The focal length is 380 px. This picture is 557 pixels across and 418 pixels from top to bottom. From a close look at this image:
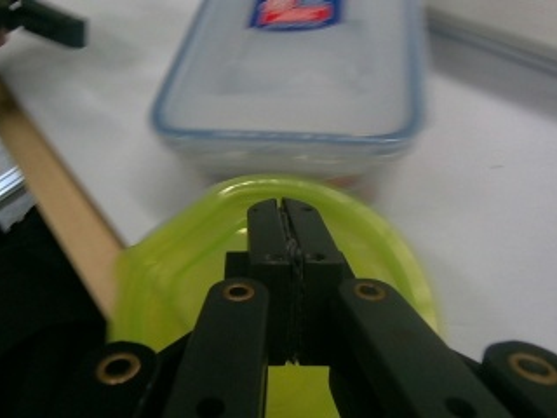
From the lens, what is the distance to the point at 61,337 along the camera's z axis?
8.39 inches

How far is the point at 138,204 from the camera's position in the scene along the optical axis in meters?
0.235

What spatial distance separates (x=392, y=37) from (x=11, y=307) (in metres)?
0.266

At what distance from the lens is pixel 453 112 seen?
0.248 metres

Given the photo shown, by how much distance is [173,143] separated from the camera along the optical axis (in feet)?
0.558

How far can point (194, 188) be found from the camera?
237mm

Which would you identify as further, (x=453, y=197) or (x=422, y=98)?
(x=453, y=197)

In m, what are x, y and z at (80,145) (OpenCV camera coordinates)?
(-0.146, -0.047, 0.268)

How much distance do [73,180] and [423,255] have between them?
22.9 centimetres

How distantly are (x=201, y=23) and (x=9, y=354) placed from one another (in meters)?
0.220

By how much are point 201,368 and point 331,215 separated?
11.8 centimetres

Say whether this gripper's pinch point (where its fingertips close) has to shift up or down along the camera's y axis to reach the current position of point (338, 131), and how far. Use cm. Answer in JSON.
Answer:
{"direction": "up", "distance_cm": 3.9}

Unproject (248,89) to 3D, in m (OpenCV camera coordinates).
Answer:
(-0.015, -0.056, 0.178)

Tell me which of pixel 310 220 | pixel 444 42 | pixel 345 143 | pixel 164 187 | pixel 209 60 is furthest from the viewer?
pixel 444 42

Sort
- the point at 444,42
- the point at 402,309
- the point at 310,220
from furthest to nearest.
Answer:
the point at 444,42, the point at 310,220, the point at 402,309

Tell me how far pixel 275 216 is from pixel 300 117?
0.075m

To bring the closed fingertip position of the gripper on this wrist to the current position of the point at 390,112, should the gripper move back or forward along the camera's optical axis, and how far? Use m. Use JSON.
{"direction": "forward", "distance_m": 0.050}

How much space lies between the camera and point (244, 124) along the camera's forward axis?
0.167 meters

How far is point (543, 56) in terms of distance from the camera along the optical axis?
0.254 meters

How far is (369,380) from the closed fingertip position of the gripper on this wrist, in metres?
0.060

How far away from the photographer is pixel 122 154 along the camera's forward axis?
0.853 feet

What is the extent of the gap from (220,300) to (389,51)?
158mm

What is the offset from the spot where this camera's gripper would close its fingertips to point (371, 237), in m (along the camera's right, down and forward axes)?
(0.039, 0.005, 0.046)

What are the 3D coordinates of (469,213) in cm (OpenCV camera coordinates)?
(10.0, 0.2, 20.8)

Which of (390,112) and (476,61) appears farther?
(476,61)

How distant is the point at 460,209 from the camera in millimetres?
210

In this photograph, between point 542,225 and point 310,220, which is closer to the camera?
point 310,220
